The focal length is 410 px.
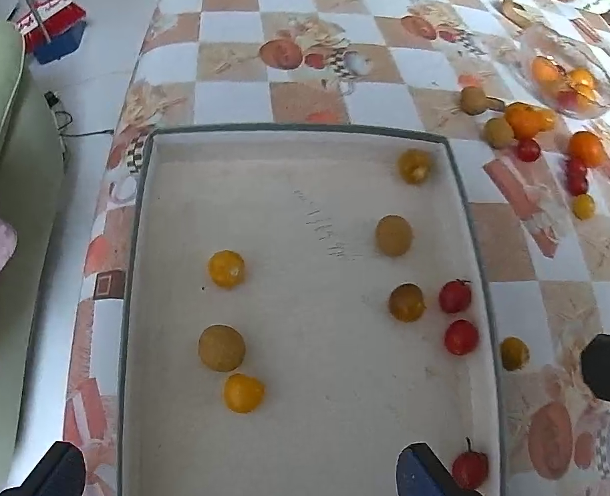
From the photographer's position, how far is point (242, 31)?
38.8 centimetres

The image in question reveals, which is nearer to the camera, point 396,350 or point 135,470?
point 135,470

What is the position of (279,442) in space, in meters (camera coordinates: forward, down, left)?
(0.210, 0.107, 0.012)

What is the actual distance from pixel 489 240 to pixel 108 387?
28.4 cm

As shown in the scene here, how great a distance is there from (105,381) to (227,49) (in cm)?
32.0

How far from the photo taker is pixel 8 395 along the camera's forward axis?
535 mm

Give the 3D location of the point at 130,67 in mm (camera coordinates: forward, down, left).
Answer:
(1209, -633, 546)

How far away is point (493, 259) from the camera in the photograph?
0.285 m

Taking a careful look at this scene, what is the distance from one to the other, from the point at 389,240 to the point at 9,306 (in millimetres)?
631

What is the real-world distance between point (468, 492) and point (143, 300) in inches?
8.26

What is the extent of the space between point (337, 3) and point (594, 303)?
0.410 m

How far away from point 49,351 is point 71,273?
0.187 m

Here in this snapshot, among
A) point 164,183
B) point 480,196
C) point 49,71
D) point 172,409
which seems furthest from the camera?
point 49,71

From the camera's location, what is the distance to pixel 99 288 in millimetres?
246

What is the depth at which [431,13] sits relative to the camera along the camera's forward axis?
44.5 cm

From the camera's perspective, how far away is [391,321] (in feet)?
0.818

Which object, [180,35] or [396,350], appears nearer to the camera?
[396,350]

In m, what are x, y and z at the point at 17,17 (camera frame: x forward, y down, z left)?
(1.431, -1.237, 1.294)

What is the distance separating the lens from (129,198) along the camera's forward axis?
0.276m

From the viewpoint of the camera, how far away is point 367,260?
0.266m

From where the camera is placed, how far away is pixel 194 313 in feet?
0.783

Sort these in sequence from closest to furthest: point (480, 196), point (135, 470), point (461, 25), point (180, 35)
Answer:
point (135, 470) < point (480, 196) < point (180, 35) < point (461, 25)
